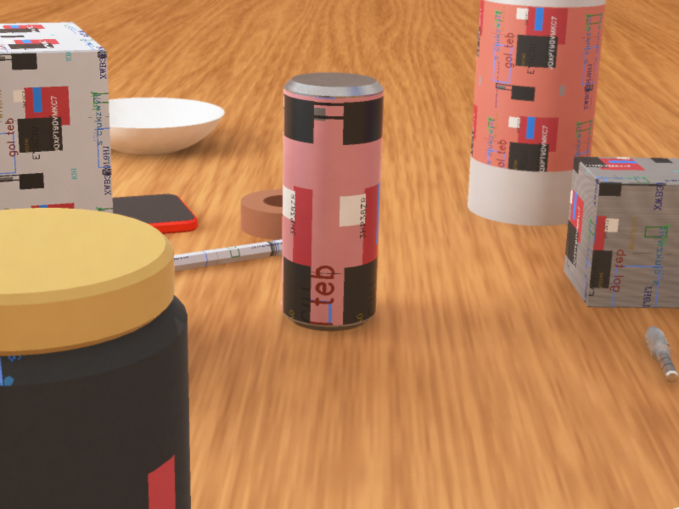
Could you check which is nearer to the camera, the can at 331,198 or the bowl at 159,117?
the can
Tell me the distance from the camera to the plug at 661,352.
592 millimetres
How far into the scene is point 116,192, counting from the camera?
888 millimetres
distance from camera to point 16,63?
490 millimetres
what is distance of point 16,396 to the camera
259 millimetres
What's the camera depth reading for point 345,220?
607 millimetres
